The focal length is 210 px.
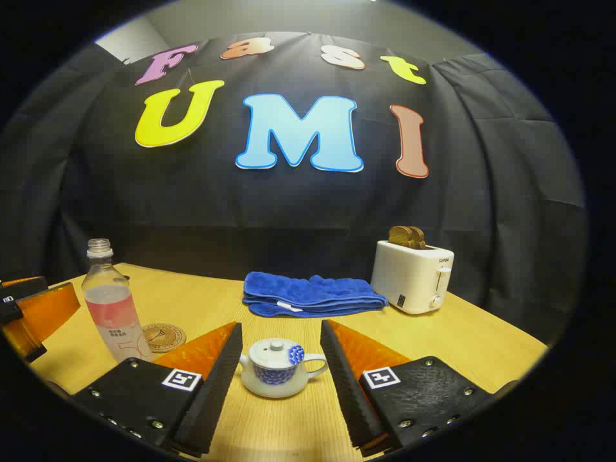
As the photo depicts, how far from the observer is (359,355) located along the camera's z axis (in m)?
0.093

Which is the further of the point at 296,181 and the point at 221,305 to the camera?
the point at 296,181

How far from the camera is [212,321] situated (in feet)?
1.107

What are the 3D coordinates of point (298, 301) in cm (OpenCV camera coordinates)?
(-1.9, 18.2, 44.5)

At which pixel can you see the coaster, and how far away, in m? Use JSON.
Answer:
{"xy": [164, 337], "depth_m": 0.233}

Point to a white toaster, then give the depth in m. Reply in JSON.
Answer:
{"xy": [414, 276], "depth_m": 0.409}

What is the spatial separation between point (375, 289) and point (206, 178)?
0.639 metres

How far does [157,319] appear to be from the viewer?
0.940 ft

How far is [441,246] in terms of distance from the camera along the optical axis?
0.663 meters

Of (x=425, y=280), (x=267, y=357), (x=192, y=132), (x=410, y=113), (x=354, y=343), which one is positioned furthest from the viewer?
(x=410, y=113)

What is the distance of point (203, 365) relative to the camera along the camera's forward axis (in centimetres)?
7.2

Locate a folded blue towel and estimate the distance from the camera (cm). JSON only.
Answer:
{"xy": [310, 292], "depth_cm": 48.4}

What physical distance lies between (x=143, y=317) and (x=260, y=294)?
27.2 cm

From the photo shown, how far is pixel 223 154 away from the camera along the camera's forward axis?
0.553 meters

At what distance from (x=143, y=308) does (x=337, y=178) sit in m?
0.648

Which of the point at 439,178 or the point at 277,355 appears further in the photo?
the point at 439,178

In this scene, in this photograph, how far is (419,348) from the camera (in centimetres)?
27.1

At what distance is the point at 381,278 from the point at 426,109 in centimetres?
82.1

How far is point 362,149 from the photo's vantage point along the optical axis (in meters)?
0.605

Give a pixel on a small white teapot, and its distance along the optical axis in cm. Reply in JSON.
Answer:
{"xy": [275, 373], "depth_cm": 15.9}

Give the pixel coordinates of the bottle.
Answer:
[115, 311]

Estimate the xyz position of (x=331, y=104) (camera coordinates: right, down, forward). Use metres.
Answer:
(0.099, -0.489, 0.582)
